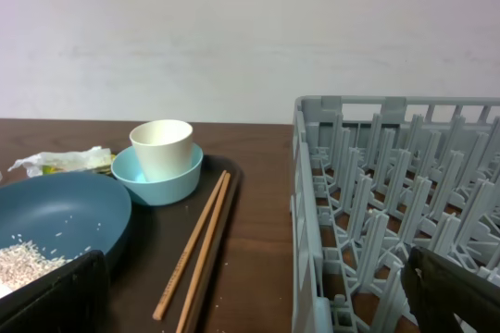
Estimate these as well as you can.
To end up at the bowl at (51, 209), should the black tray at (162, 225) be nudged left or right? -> Left
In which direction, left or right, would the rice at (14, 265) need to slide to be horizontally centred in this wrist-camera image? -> Right
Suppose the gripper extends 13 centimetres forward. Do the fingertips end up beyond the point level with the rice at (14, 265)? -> No
